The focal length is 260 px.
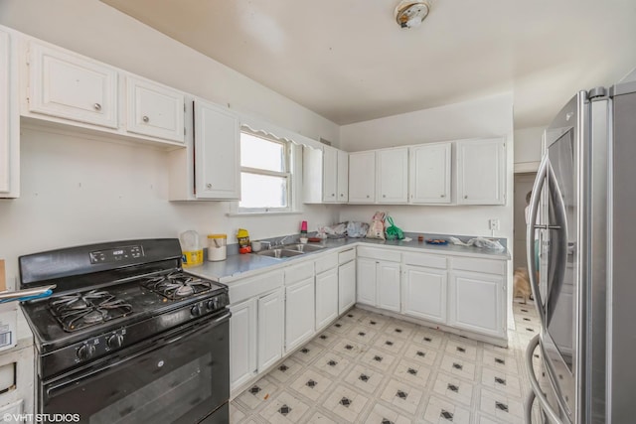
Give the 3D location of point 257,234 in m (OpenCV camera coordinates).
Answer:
(-0.65, 0.25, 2.79)

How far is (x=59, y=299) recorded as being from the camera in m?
1.28

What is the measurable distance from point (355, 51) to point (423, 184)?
5.72 ft

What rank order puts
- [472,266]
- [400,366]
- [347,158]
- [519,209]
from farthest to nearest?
[519,209], [347,158], [472,266], [400,366]

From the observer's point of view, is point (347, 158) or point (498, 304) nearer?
point (498, 304)

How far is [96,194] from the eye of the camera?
165 centimetres

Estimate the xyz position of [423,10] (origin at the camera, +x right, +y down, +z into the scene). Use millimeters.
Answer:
(674, -1285, 1651)

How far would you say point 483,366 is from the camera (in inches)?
88.4

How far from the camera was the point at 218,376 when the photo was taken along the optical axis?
1.45m

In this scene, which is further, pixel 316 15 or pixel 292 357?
pixel 292 357

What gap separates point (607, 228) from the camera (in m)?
0.71

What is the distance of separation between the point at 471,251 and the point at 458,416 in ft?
5.04

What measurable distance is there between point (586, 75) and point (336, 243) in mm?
3023

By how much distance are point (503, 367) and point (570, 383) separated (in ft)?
5.98

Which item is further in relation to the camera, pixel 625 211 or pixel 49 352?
pixel 49 352

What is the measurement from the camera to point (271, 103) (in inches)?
115

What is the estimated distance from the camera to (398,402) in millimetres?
1841

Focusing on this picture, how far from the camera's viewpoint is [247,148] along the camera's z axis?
2.75 metres

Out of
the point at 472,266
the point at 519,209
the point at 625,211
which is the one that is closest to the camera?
the point at 625,211

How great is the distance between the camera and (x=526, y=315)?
3.31 m

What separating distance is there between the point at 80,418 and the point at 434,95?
3755mm

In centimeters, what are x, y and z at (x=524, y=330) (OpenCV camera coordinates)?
(233, 133, 293)

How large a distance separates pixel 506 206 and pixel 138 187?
142 inches
